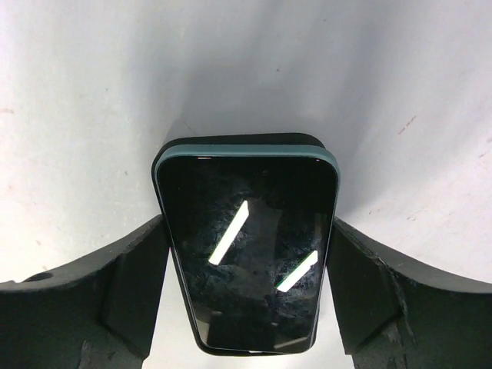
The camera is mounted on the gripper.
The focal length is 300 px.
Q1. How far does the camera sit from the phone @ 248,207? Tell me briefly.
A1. The phone @ 248,207 has a depth from the camera of 4.9 inches.

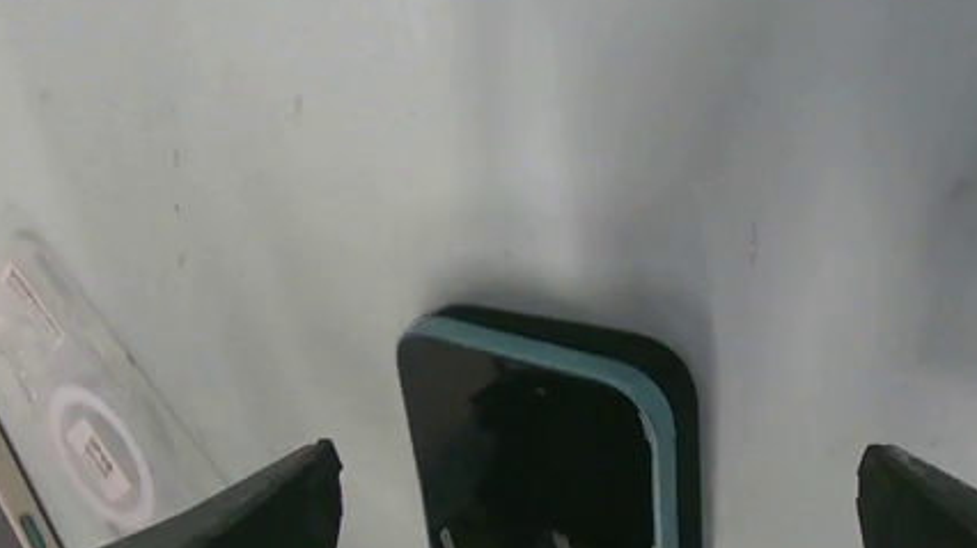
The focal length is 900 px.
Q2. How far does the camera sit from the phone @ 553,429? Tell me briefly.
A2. The phone @ 553,429 has a depth from the camera of 7.7 inches.

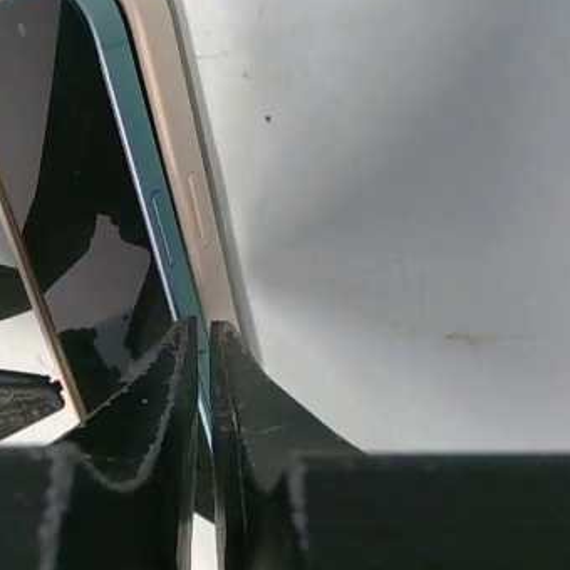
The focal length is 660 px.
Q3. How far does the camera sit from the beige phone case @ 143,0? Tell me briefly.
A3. The beige phone case @ 143,0 has a depth from the camera of 5.3 inches.

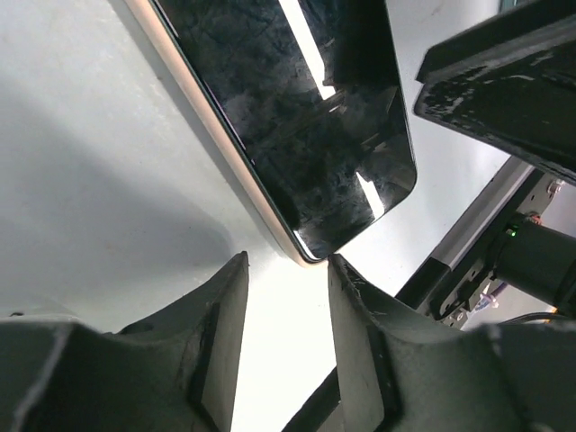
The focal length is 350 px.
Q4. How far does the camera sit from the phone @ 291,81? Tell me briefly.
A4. The phone @ 291,81 has a depth from the camera of 4.7 inches.

